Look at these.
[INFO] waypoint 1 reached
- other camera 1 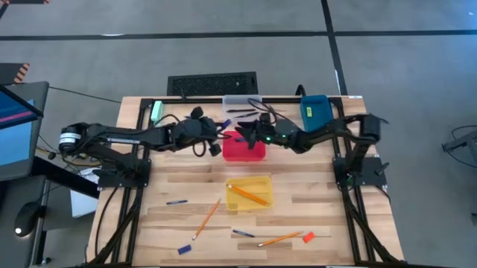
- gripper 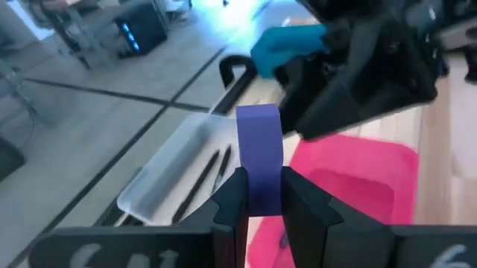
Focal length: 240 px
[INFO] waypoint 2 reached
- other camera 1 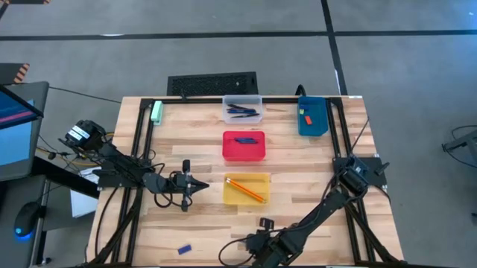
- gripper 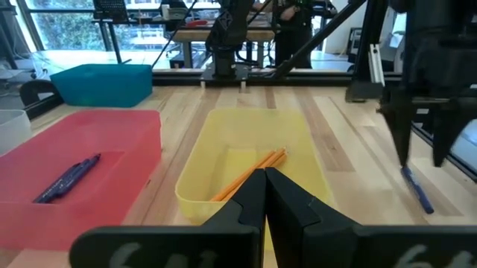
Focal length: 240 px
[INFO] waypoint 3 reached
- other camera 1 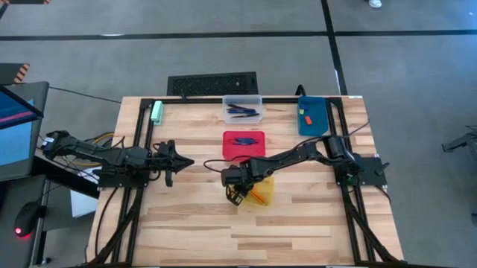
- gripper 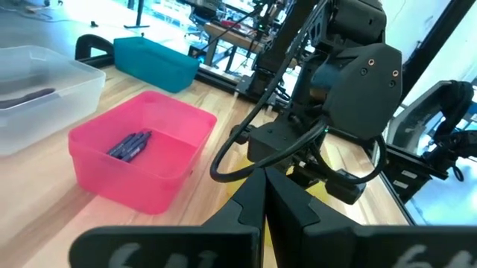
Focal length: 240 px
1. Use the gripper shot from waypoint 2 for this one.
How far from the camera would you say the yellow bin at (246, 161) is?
The camera's distance to the yellow bin at (246, 161) comes out to 350 millimetres.
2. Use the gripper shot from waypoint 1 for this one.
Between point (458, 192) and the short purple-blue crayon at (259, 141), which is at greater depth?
From the camera's viewpoint, the farther of point (458, 192) and the short purple-blue crayon at (259, 141) is point (458, 192).
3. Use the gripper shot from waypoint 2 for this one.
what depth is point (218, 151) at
Looking through the camera, point (218, 151) is about 359 millimetres away.
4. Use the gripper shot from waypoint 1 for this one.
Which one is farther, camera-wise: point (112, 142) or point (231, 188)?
Comparing point (231, 188) and point (112, 142), the more distant object is point (112, 142).
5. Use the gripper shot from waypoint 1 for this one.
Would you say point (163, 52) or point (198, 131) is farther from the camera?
Comparing point (198, 131) and point (163, 52), the more distant object is point (163, 52).
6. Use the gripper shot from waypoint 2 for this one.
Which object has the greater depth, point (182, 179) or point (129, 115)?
As for point (182, 179) and point (129, 115), the farther away is point (129, 115).
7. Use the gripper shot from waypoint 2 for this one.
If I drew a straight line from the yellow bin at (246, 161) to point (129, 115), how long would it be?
As the crow flies, the yellow bin at (246, 161) to point (129, 115) is 181 millimetres.
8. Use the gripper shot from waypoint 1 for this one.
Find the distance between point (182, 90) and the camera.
Point (182, 90) is at a depth of 2261 millimetres.
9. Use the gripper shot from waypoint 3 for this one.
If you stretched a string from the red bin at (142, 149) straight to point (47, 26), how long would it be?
A string stretched from the red bin at (142, 149) to point (47, 26) would measure 3497 millimetres.
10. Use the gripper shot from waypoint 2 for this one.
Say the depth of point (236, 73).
From the look of it, point (236, 73) is 676 millimetres from the camera.
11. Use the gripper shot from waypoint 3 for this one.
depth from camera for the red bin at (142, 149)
Looking through the camera, the red bin at (142, 149) is about 364 millimetres away.
